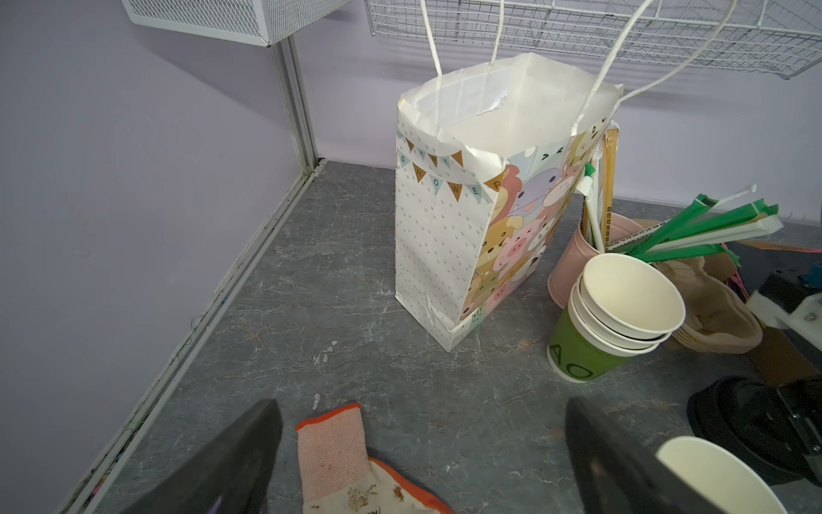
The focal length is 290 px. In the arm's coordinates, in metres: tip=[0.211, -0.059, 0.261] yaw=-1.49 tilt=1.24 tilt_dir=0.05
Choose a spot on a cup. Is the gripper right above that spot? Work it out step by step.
Cup: pixel (709, 468)
Where the gripper would land: (398, 502)
Gap right in the picture ≈ 0.248 m
Gap up in the picture ≈ 0.013 m
Picture right, in the arm's axes = (cos(yaw), sin(yaw)) = (cos(-1.49), sin(-1.49)) = (0.081, -0.997)
Picture up, in the arm's axes = (-sin(yaw), cos(yaw)) = (0.997, 0.081)
Move = gap right * picture right + gap up * picture up = 0.248 * (0.081, -0.997) + 0.013 * (0.997, 0.081) = (0.033, -0.246) m
Goal = tip + move = (0.211, -0.059) + (0.033, -0.246) = (0.244, -0.305) m
Distance to move = sqrt(0.033^2 + (-0.246)^2) = 0.248 m
Lined up (within 0.02 m)? 0.248 >= 0.02, so no
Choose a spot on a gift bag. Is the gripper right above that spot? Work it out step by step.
Gift bag: pixel (501, 127)
Where the gripper would land: (398, 502)
Gap right in the picture ≈ 0.122 m
Gap up in the picture ≈ 0.351 m
Picture right, in the arm's axes = (cos(yaw), sin(yaw)) = (cos(-1.49), sin(-1.49)) = (0.081, -0.997)
Picture up, in the arm's axes = (-sin(yaw), cos(yaw)) = (0.997, 0.081)
Move = gap right * picture right + gap up * picture up = 0.122 * (0.081, -0.997) + 0.351 * (0.997, 0.081) = (0.360, -0.093) m
Goal = tip + move = (0.211, -0.059) + (0.360, -0.093) = (0.571, -0.152) m
Distance to move = sqrt(0.360^2 + (-0.093)^2) = 0.372 m
Lined up (within 0.02 m)? 0.372 >= 0.02, so no
